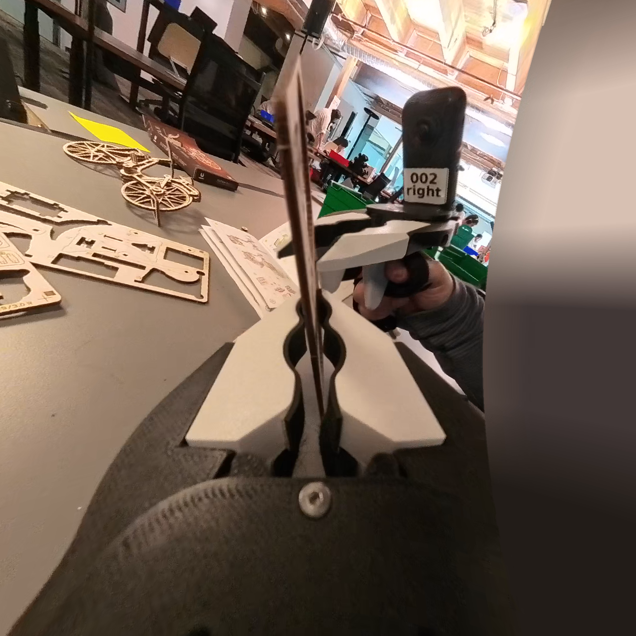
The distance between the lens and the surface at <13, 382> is 0.124 metres.
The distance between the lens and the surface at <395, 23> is 4.844 metres.
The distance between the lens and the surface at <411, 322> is 0.259 metres.
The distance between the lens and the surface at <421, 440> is 0.064 metres.
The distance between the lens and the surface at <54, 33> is 4.058 metres.
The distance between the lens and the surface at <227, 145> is 2.065 metres.
